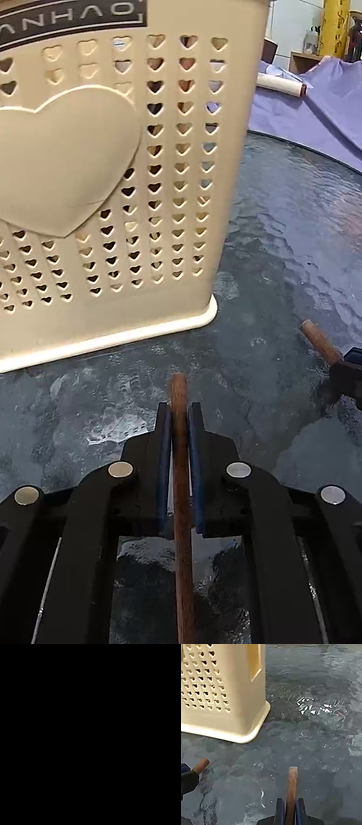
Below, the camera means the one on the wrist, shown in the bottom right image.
Of the spot at pixel (198,677) and the spot at pixel (288,681), the one farther from the camera is the spot at pixel (288,681).
From the lens, the spot at pixel (337,739) is about 0.17 m away.
Measured from the camera, the spot at pixel (187,770) is 0.14 m away.
From where the picture was taken, the spot at pixel (183,688) is about 0.14 m away.
